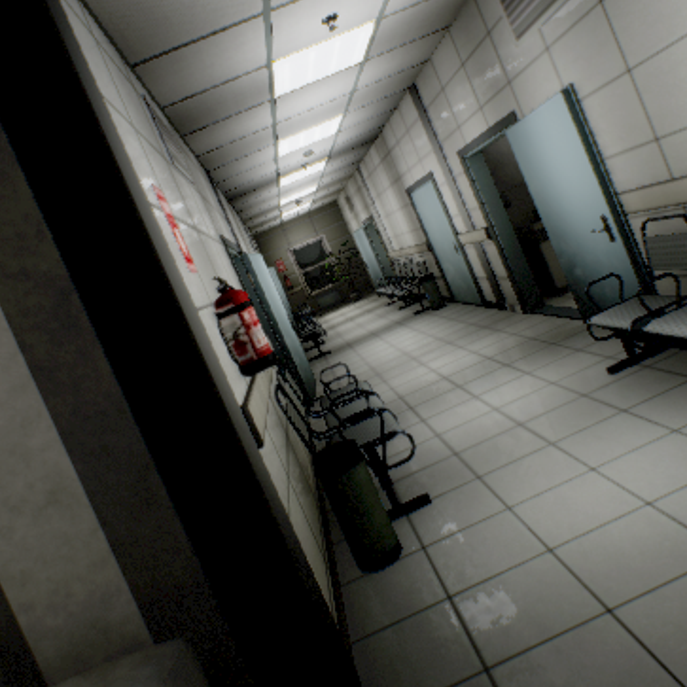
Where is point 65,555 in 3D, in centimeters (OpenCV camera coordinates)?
(-97, 72, 214)

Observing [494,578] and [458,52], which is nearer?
[494,578]

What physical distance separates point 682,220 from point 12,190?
4018 millimetres

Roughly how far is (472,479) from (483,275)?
525 centimetres

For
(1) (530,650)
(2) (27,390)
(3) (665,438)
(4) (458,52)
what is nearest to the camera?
(2) (27,390)

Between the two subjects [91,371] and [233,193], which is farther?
[233,193]

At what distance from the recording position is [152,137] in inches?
139

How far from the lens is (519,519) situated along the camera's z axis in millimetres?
3198

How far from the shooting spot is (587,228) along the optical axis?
16.2 feet

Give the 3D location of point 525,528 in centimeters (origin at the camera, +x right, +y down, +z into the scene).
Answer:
(89, 89, 310)

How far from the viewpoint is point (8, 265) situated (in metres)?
2.02

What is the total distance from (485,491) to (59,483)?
2.39 metres

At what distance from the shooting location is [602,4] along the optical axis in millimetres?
3815

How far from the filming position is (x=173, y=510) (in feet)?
7.10

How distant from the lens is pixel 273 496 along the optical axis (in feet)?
7.61

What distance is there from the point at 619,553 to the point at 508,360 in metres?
3.46

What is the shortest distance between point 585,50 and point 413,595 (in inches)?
148

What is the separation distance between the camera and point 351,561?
3512mm

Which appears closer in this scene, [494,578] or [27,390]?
[27,390]

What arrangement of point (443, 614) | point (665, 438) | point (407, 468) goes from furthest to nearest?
point (407, 468), point (665, 438), point (443, 614)

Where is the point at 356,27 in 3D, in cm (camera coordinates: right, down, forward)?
(11, -267, 487)

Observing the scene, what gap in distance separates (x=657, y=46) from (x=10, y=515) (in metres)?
4.12

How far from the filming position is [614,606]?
2.37 metres
